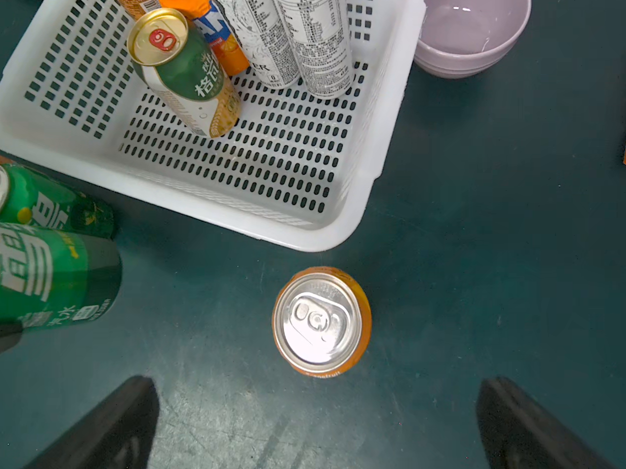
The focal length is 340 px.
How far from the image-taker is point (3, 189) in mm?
263

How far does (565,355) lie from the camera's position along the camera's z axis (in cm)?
29.5

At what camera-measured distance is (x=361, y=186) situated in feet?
0.78

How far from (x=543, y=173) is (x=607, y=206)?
6.0 centimetres

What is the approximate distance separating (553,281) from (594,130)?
0.15 m

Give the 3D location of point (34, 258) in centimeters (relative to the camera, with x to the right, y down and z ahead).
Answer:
(-17.2, 1.3, 20.7)

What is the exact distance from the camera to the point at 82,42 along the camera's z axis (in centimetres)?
34.0

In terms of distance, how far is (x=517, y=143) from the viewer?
33.6 cm

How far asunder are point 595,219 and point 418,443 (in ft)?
0.81

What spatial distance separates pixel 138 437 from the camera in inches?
3.59

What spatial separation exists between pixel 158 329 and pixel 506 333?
0.33 m

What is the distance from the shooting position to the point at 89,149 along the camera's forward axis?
1.208 feet

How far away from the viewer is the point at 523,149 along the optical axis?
0.33m

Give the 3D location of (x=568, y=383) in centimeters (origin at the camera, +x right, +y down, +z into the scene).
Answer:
(21.2, 11.4, 29.1)

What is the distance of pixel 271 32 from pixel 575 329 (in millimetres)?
361

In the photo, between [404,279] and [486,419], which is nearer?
[486,419]

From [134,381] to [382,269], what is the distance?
266 mm

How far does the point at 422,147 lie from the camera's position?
1.144 feet

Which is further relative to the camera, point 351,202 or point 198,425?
point 198,425

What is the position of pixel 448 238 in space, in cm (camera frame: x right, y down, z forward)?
(13.0, 0.3, 32.7)

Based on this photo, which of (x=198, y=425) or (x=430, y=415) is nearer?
(x=430, y=415)

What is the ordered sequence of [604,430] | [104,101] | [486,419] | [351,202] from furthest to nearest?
[104,101], [604,430], [351,202], [486,419]

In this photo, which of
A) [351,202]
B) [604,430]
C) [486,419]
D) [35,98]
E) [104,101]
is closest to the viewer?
[486,419]
